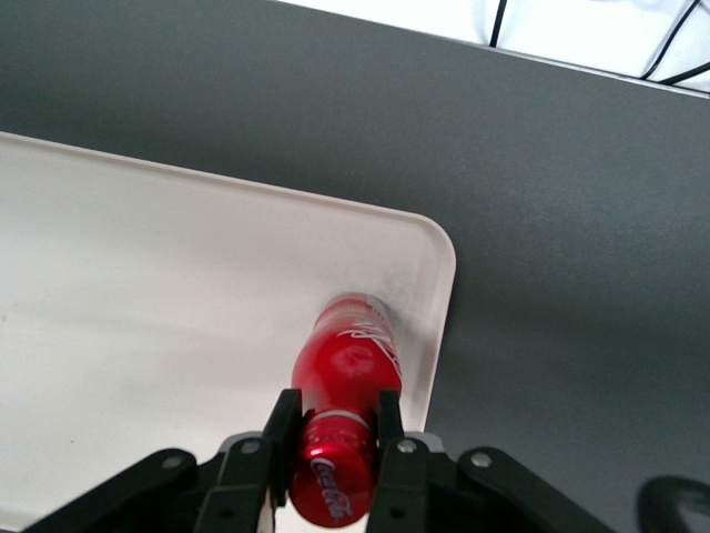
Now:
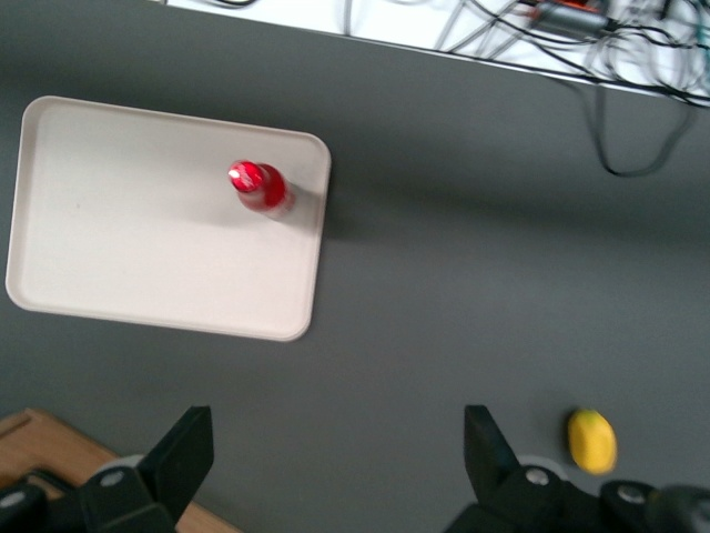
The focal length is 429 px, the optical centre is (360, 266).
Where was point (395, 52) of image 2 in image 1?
[573, 81]
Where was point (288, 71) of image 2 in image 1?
[389, 105]
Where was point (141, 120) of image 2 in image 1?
[130, 177]
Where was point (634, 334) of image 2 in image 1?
out of view
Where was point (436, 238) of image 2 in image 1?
[630, 407]
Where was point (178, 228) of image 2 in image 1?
[177, 367]
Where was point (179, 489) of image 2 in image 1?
on the gripper
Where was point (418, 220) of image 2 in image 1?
[601, 374]
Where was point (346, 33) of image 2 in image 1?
[492, 43]
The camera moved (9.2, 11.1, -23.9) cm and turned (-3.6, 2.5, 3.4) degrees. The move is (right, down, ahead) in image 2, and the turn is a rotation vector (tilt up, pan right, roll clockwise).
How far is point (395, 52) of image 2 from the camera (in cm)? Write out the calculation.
Same point in image 1: (573, 81)
Lens distortion: small
Corrected for the turn = (573, 81) rotated by (3.6, -2.5, -3.4) degrees = (544, 40)
Parallax in x = 544 - 395 = 149 px
Pixels from centre = 544 - 360 = 184 px
Depth = (focal length · move right - pixels from centre · move ahead) / parallax = (429 · 9.2 - 184 · (-23.9)) / 149 = (3946.8 - (-4397.6)) / 149 = 8344.4 / 149 = 56.0 cm
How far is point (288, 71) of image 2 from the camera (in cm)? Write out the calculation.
Same point in image 1: (389, 105)
Lens distortion: small
Corrected for the turn = (389, 105) rotated by (3.6, -2.5, -3.4) degrees = (360, 73)
Parallax in x = 360 - 288 = 72 px
Pixels from centre = 360 - 360 = 0 px
Depth = (focal length · move right - pixels from centre · move ahead) / parallax = (429 · 9.2 - 0 · (-23.9)) / 72 = (3946.8 - 0) / 72 = 3946.8 / 72 = 54.8 cm
